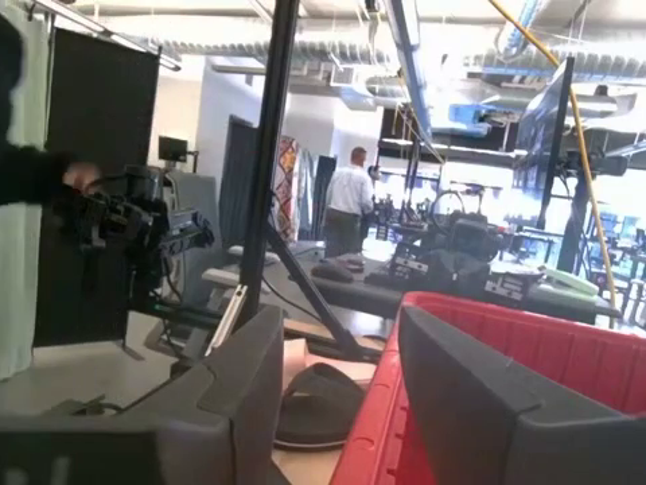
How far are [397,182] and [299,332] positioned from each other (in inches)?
201.17

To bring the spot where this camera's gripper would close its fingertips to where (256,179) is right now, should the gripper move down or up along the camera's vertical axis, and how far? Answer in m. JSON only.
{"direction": "up", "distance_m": 0.135}

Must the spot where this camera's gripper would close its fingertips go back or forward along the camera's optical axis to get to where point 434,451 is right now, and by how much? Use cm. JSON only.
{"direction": "back", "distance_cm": 2.2}

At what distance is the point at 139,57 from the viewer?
2485 mm

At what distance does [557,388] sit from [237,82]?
21.629ft

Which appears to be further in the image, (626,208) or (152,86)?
(626,208)

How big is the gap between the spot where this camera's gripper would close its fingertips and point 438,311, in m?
0.453

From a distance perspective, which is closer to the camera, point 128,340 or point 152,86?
point 152,86

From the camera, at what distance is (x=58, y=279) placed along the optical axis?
8.348 ft

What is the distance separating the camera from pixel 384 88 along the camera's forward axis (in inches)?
235.68

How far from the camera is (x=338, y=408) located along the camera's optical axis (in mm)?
577

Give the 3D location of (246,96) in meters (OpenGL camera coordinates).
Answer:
(-1.088, 2.076, -6.189)

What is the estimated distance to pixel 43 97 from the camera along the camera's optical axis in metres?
2.190

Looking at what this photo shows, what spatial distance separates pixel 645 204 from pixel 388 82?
3.440m

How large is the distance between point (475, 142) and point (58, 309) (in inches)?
206.27

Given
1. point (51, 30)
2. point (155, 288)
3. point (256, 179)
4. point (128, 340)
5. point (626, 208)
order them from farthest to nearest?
point (626, 208) → point (128, 340) → point (51, 30) → point (155, 288) → point (256, 179)

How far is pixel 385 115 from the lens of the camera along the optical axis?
20.007ft

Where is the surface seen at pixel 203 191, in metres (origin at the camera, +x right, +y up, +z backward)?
(-0.544, 0.229, -1.970)

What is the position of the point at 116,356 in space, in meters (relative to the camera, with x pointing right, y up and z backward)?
(-1.325, -0.729, -2.725)

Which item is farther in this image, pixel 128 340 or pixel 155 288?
pixel 128 340

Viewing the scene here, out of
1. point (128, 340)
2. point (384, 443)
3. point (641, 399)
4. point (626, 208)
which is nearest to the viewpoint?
point (384, 443)

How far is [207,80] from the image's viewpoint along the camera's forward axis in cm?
602.1

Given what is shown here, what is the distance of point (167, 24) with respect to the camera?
17.913 ft

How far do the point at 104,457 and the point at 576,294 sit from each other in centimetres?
119.3

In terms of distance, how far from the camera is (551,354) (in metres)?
0.510

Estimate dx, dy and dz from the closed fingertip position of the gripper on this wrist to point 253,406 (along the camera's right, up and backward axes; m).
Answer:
(-0.017, -0.006, 0.042)

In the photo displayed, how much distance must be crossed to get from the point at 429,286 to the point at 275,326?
43.67 inches
